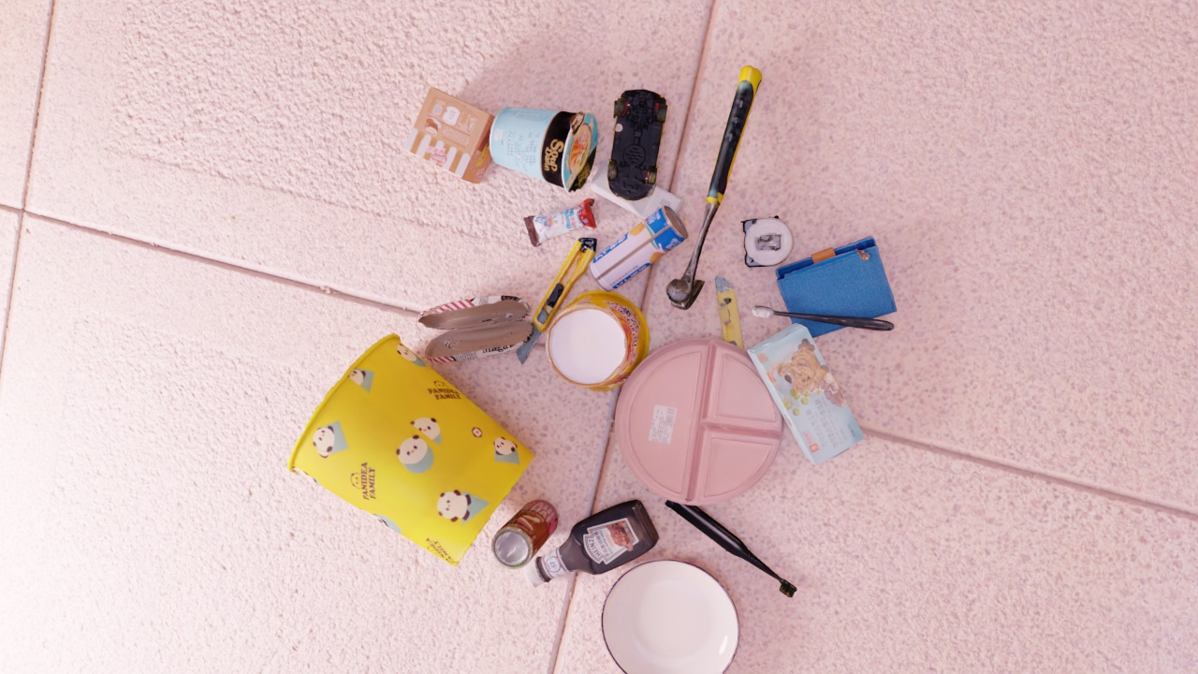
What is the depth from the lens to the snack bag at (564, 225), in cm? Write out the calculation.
Edge pixels: (527, 232), (592, 213)
Real size parallel to the image plane ≈ 9.4 cm
Apparent size = √((592 − 527)² + (232 − 213)²) = 68 px
Focal length ≈ 860 px
Distance from the camera = focal length × real size / apparent size = 860 × 9.4 / 68 = 118.9 cm
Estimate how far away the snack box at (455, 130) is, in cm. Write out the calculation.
Edge pixels: (414, 123), (491, 160)
Real size parallel to the image plane ≈ 11.7 cm
Apparent size = √((491 − 414)² + (160 − 123)²) = 85 px
Distance from the camera = focal length × real size / apparent size = 860 × 11.7 / 85 = 118.4 cm
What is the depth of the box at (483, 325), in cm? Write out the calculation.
Edge pixels: (424, 348), (534, 332)
Real size parallel to the image plane ≈ 15.5 cm
Apparent size = √((534 − 424)² + (348 − 332)²) = 111 px
Distance from the camera = focal length × real size / apparent size = 860 × 15.5 / 111 = 120.1 cm
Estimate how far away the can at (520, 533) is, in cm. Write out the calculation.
Edge pixels: (498, 561), (553, 506)
Real size parallel to the image plane ≈ 10.6 cm
Apparent size = √((553 − 498)² + (561 − 506)²) = 78 px
Distance from the camera = focal length × real size / apparent size = 860 × 10.6 / 78 = 116.9 cm
